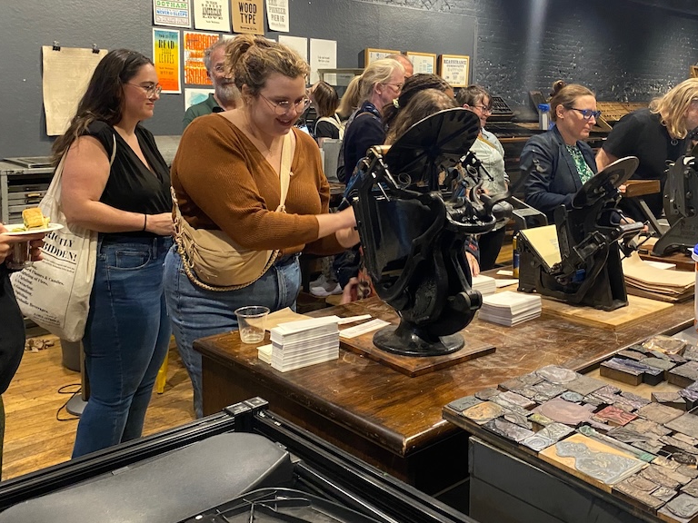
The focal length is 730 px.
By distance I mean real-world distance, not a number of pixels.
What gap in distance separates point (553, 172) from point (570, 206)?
136cm

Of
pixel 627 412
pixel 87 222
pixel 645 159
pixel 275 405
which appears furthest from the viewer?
pixel 645 159

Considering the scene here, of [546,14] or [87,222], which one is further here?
[546,14]

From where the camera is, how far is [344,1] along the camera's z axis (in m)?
6.43

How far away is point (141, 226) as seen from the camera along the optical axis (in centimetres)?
252

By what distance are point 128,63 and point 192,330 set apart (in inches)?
40.7

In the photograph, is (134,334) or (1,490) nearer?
(1,490)

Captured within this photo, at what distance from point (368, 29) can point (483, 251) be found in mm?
3155

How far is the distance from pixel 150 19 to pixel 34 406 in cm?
289

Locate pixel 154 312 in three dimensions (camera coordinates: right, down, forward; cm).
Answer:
(-67, 18, 253)

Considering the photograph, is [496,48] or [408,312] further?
[496,48]

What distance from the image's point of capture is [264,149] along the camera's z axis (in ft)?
6.78

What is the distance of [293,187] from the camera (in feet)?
6.96

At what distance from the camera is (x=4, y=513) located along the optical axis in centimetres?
64

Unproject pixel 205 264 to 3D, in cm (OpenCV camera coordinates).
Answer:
(-39, 1, 203)

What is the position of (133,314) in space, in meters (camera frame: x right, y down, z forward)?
(-0.72, 0.18, 2.47)

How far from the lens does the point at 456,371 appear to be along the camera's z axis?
162 centimetres

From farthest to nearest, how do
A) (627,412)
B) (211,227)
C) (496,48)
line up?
(496,48)
(211,227)
(627,412)

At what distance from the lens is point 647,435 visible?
108cm

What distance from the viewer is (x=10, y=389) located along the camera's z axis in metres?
3.86

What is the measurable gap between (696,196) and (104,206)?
2225mm

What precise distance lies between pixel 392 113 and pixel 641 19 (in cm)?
840

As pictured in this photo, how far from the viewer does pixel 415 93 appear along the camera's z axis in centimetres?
253
